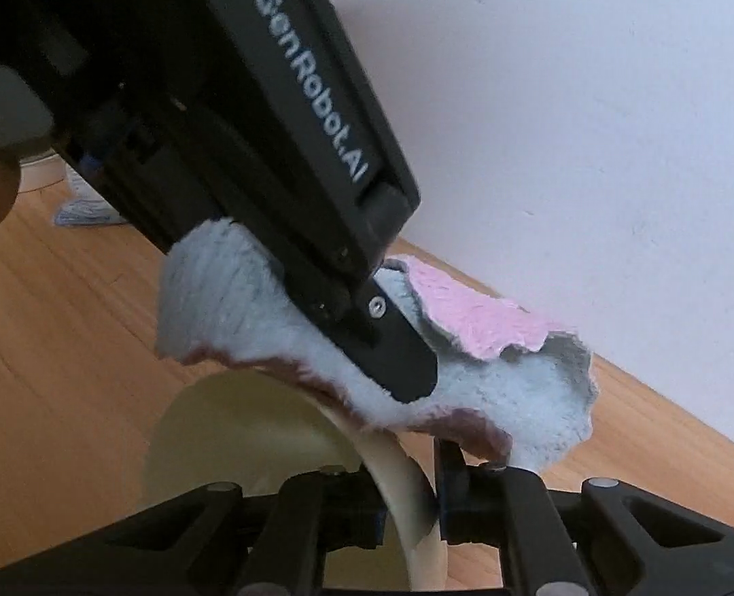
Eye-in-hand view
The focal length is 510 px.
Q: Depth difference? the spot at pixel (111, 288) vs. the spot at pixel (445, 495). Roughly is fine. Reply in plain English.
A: From the camera, the spot at pixel (111, 288) is more distant than the spot at pixel (445, 495) by 28 centimetres.
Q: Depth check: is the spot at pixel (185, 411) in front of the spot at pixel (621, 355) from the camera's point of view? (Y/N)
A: Y
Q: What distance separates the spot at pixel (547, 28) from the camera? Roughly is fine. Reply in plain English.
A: The camera sees the spot at pixel (547, 28) at a depth of 33 centimetres.
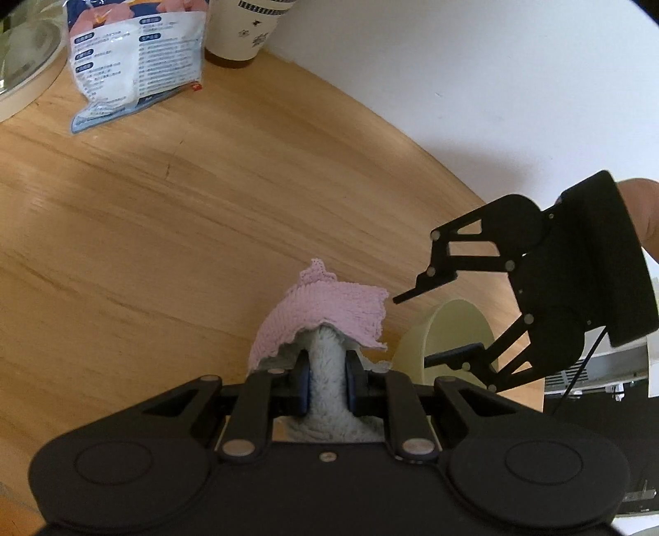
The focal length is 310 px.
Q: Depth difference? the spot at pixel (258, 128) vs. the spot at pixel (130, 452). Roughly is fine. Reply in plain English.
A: From the camera, the spot at pixel (258, 128) is more distant than the spot at pixel (130, 452) by 21 centimetres.
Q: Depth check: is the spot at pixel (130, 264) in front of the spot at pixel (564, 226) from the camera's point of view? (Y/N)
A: N
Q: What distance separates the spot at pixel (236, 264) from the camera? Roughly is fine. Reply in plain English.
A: The camera sees the spot at pixel (236, 264) at a depth of 22 centimetres.
